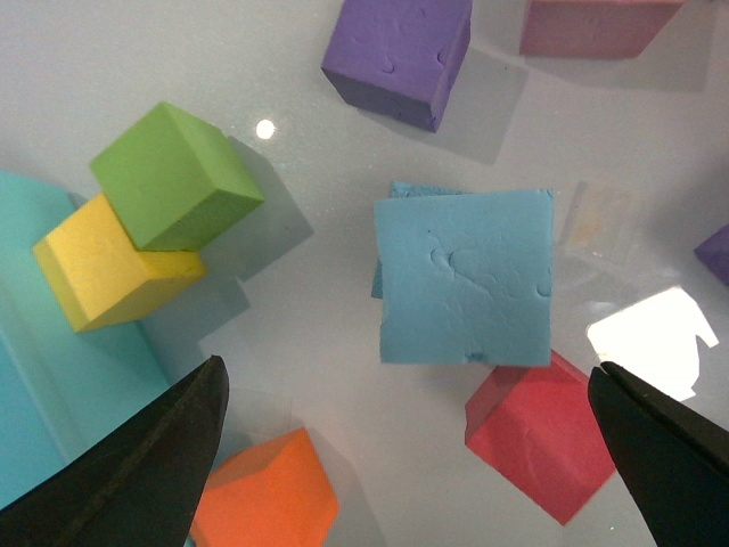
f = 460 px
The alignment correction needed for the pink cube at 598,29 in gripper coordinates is 0.11 metres to the right and 0.07 metres up.
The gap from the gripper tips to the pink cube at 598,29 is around 0.23 metres.
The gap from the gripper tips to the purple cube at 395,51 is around 0.18 metres.
